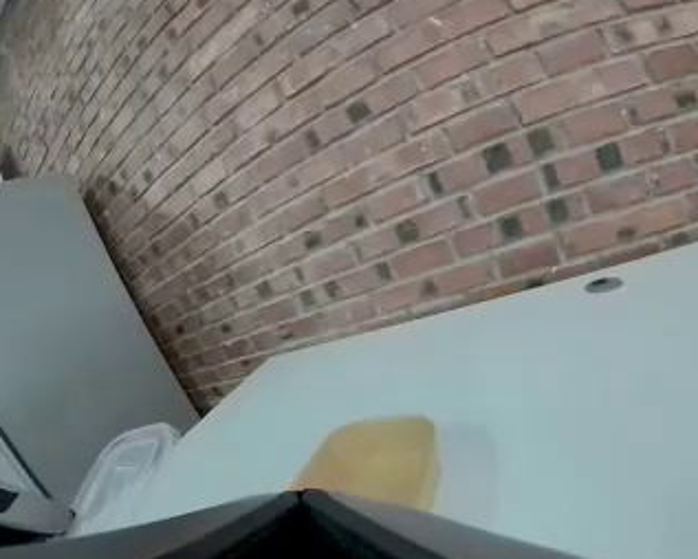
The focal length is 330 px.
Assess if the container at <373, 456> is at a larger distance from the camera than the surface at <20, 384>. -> No.
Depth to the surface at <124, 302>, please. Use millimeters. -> 835 millimeters.
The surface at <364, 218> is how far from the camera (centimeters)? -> 64.5 centimeters.
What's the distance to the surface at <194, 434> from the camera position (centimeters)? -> 54.2 centimeters.
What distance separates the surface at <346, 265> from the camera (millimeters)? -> 686 millimeters.
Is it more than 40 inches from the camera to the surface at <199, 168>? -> No.
